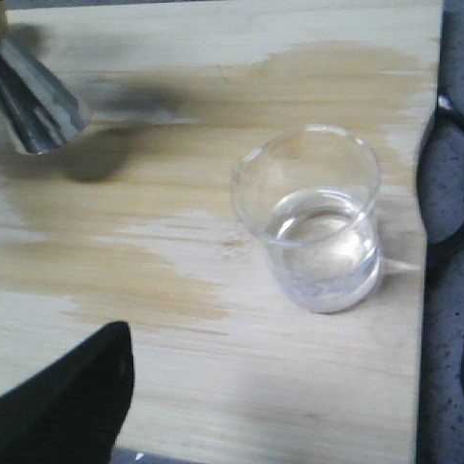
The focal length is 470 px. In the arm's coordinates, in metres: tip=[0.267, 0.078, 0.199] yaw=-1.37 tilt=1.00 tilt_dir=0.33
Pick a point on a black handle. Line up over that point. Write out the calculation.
Black handle: at (441, 250)
Where the gripper would land: (341, 414)
Error right in the picture ≈ 0.047 m
Error up in the picture ≈ 0.064 m
Picture right, in the arm's axes = (cos(yaw), sin(yaw)) = (cos(-1.37), sin(-1.37)) = (0.199, -0.980)
Picture up, in the arm's axes = (-sin(yaw), cos(yaw)) = (0.980, 0.199)
Move = error right · picture right + error up · picture up = 0.047 · (0.199, -0.980) + 0.064 · (0.980, 0.199) = (0.072, -0.033) m
Target = tip + move = (0.267, 0.078) + (0.072, -0.033) = (0.339, 0.045) m
Length of the move = √(0.072² + (-0.033)²) = 0.079 m
Lined up before the move (within 0.02 m)? 0.079 ≥ 0.02, so no
